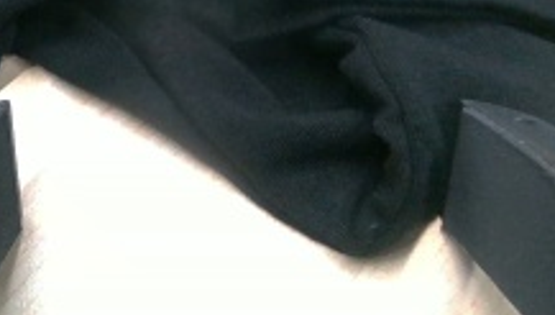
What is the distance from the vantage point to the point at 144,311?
0.301 ft

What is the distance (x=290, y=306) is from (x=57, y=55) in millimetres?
61

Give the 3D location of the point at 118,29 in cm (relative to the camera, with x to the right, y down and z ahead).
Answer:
(-2.9, -2.3, 9.7)

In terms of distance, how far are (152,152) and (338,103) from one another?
0.033 meters

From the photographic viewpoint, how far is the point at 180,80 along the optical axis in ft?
0.306

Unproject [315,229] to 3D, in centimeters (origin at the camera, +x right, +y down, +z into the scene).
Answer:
(0.5, 1.1, 9.0)

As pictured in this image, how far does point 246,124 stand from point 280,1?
22 millimetres

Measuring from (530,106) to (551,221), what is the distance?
0.031 metres

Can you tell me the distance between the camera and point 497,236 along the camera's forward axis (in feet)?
0.282

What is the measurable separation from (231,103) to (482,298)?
4.8 centimetres

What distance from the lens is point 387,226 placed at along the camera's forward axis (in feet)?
0.294

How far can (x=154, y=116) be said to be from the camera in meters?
0.095

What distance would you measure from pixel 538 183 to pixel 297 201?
0.032m

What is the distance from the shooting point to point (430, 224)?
0.314 feet

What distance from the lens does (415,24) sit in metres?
0.099

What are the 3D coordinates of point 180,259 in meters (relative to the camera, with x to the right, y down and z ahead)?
(-0.017, 0.018, 0.097)

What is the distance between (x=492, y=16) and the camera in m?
0.102

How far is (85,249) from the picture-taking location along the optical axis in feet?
0.295
